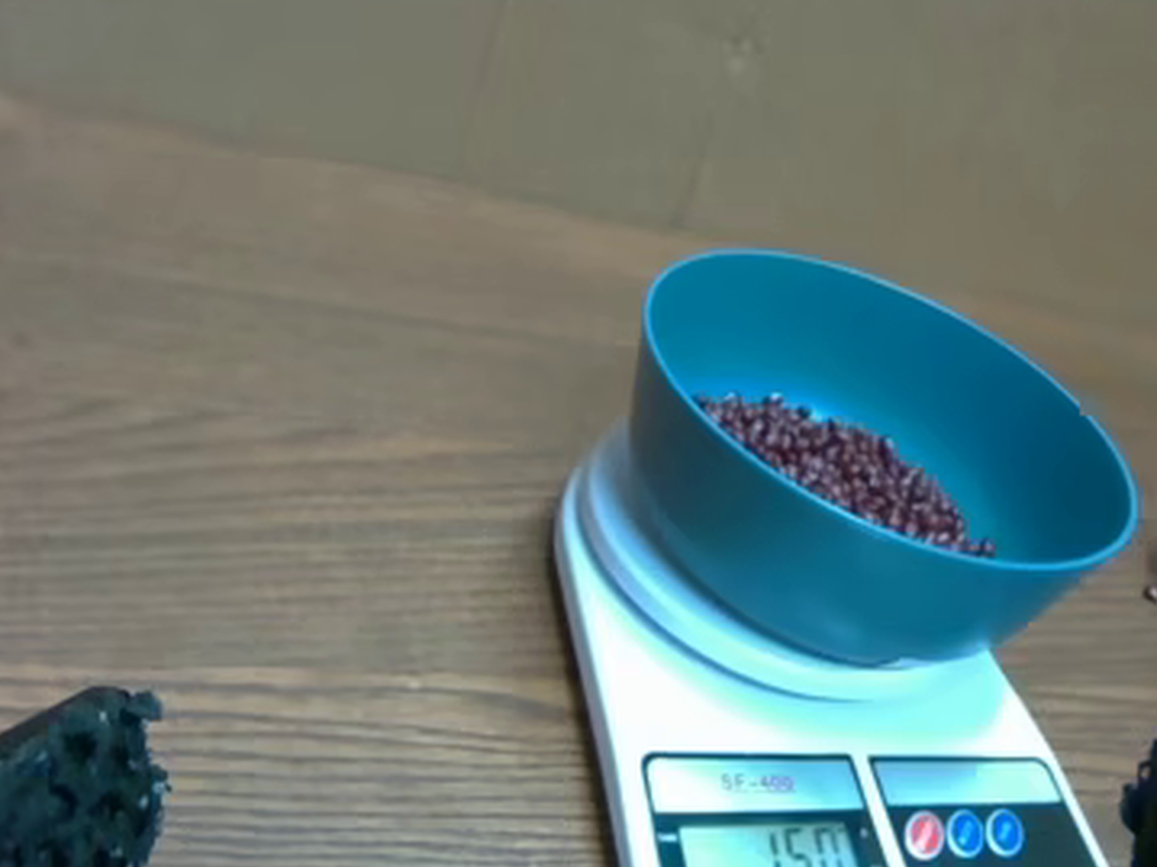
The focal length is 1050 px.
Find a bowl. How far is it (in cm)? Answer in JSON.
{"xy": [771, 323], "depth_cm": 40.7}
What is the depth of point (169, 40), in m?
0.543
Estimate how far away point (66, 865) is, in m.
0.083
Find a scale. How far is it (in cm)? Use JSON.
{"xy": [842, 800], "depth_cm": 29.7}
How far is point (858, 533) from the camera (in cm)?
26.8
